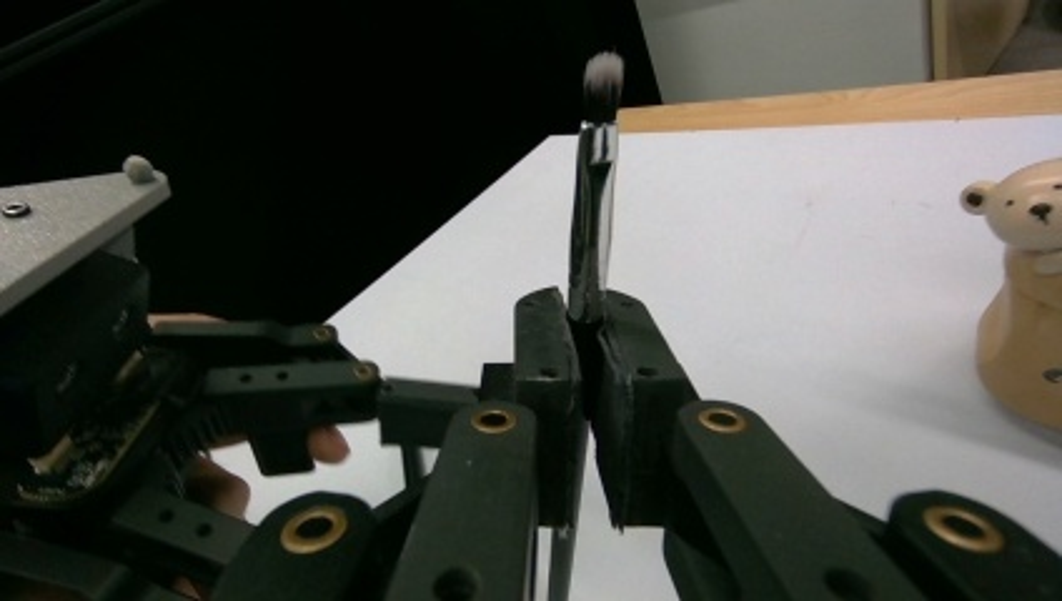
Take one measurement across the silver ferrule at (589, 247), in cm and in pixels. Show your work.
Actual size ≈ 3.4 cm
Opposite edges: (584, 322), (599, 127)
Size in pixels = √((599 - 584)² + (322 - 127)²) = 196 px
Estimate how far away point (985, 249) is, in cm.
26.2
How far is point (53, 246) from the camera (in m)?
0.13
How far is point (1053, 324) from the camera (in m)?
0.17
